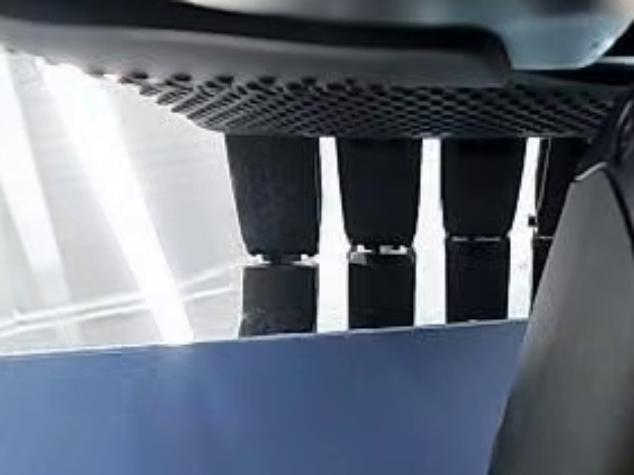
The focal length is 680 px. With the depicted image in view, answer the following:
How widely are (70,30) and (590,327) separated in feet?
0.170

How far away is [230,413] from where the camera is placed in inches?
3.78

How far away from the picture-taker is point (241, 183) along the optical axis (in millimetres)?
143

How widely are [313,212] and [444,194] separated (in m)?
0.029

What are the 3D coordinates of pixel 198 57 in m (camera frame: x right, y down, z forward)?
(-0.010, -0.016, 0.064)

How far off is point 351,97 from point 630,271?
0.044 meters

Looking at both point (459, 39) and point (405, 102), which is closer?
point (459, 39)

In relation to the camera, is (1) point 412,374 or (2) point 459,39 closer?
(2) point 459,39

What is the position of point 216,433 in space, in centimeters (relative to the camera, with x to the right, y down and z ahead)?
(-1.3, 2.6, 9.4)

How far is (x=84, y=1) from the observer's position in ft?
0.197

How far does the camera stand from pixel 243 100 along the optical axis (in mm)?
90

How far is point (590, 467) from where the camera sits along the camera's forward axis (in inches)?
2.30

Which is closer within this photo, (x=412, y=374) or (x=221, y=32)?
(x=221, y=32)

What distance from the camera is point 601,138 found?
6.3 cm

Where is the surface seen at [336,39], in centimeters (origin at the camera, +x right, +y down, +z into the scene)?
(0.2, -1.7, 5.9)

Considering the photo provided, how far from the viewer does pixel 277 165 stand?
0.443 ft

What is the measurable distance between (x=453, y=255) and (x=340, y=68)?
9.4cm

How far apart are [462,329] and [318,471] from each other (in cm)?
3.3

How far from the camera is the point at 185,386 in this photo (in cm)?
9.7

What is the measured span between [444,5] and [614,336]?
3.1cm

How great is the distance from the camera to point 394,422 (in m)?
0.097
